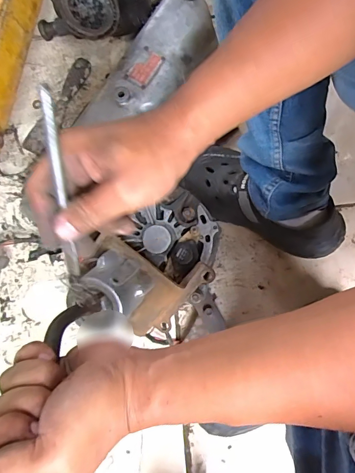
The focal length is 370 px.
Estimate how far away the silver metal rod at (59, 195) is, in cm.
25.5
